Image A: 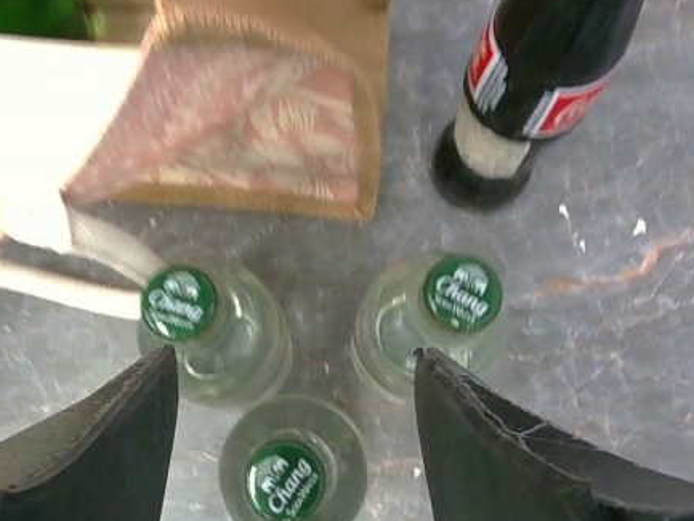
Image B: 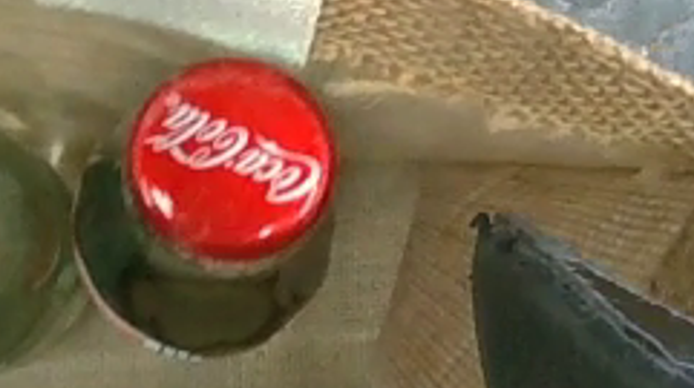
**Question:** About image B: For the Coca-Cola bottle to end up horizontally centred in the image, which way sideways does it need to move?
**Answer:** right

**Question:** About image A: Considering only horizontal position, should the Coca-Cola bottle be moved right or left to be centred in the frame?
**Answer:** left

